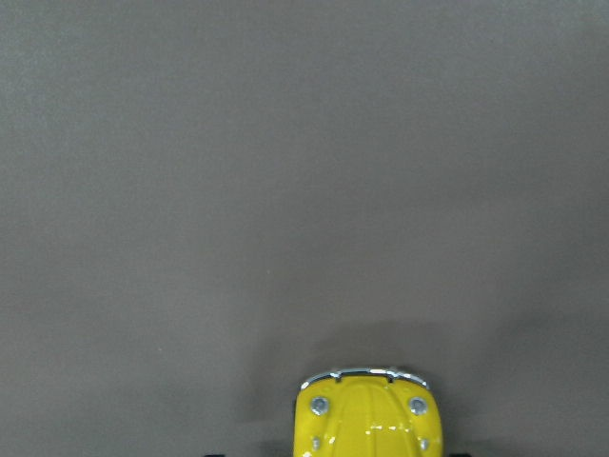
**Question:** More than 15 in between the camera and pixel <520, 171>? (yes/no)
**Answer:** No

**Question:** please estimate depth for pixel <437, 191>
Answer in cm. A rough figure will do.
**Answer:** 15 cm

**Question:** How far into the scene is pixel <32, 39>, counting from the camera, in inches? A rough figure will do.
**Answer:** 6 in

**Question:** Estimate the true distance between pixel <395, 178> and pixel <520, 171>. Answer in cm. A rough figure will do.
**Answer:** 4 cm

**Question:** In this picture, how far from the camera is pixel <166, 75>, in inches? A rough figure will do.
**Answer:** 6 in

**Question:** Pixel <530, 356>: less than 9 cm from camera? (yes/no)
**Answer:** No

